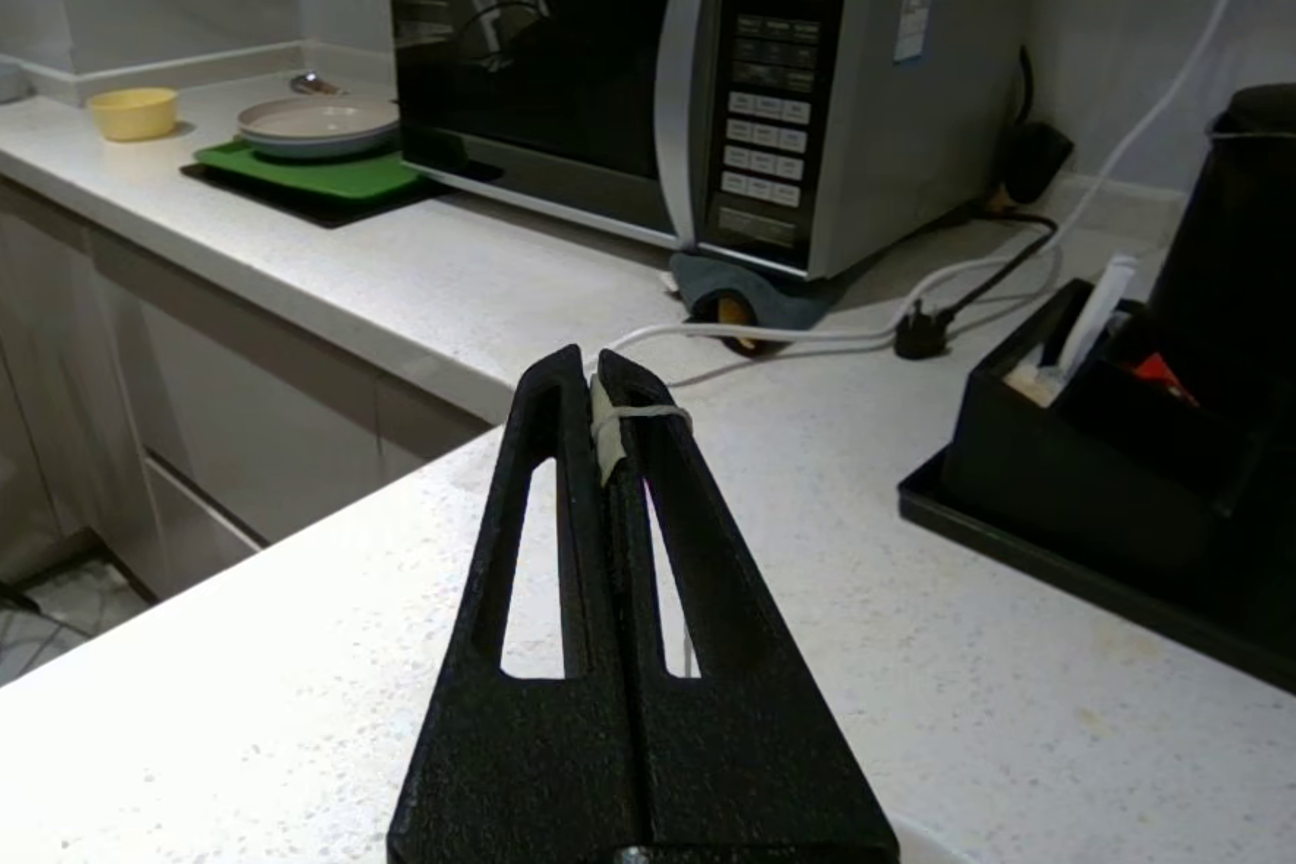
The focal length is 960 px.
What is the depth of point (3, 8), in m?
1.453
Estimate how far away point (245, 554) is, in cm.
120.3
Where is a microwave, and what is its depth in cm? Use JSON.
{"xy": [705, 71], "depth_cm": 68.5}
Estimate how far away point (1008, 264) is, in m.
0.715
